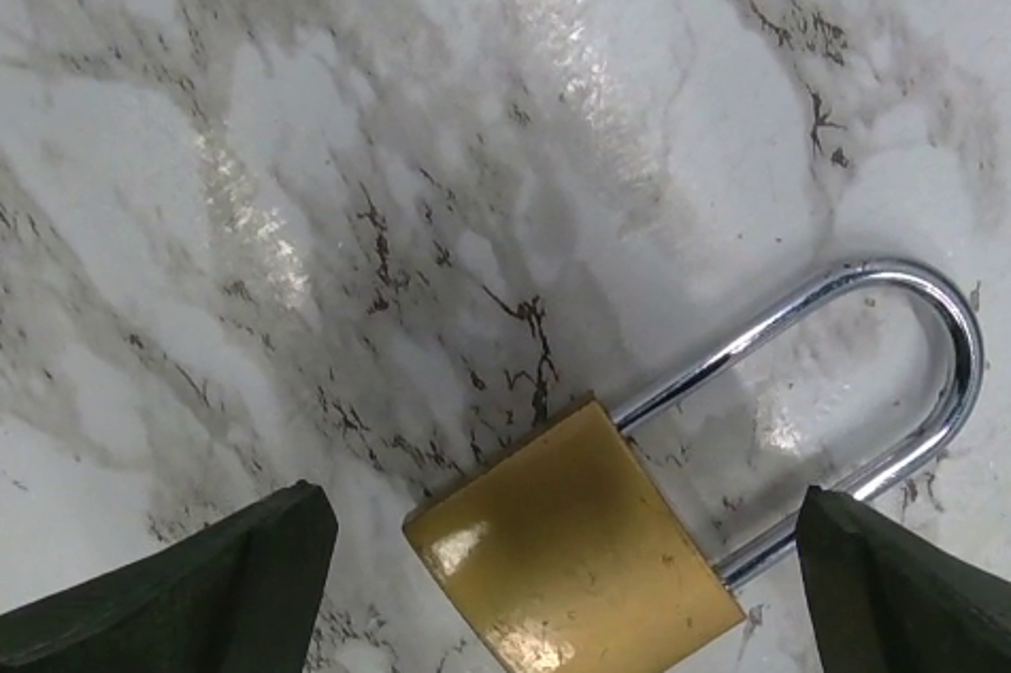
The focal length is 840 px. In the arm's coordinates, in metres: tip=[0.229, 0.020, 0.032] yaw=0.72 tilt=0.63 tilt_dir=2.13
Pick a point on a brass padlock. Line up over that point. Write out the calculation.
Brass padlock: at (573, 597)
Spot straight below the gripper: (559, 491)
Offset right in the picture ≈ 0.002 m
Offset up in the picture ≈ -0.022 m
Picture right, in the arm's axes = (cos(yaw), sin(yaw)) = (cos(0.72), sin(0.72)) = (0.752, 0.659)
Picture up, in the arm's axes = (-sin(yaw), cos(yaw)) = (-0.659, 0.752)
Move = offset right * picture right + offset up * picture up = 0.002 * (0.752, 0.659) + (-0.022) * (-0.659, 0.752) = (0.016, -0.015) m
Target = tip + move = (0.229, 0.020) + (0.016, -0.015) = (0.245, 0.005) m
Distance to move = sqrt(0.016^2 + (-0.015)^2) = 0.022 m
Lined up already (within 0.02 m)? 0.022 >= 0.02, so no
